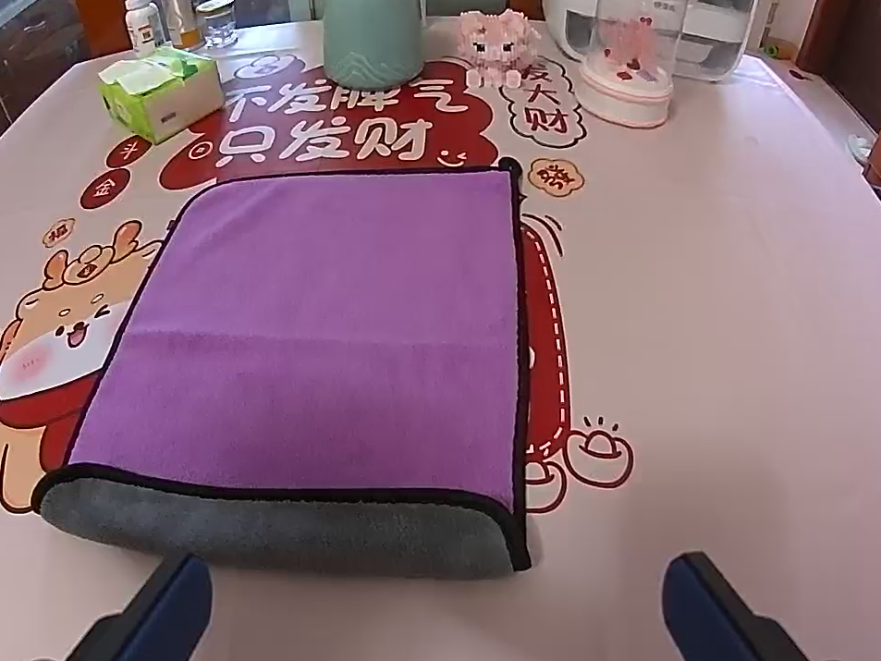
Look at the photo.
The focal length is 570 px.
Compared to 2.3 cm, is the grey underside at (x=283, y=535) wider?
Answer: yes
Estimate how far the grey underside at (x=283, y=535) lies from the small pink toy at (x=493, y=43) in the physical scene. Answer in centimetres. Number only.
Answer: 52.0
Is it the grey underside at (x=283, y=535) or the small pink toy at (x=493, y=43) that's farther from the camera?
Answer: small pink toy
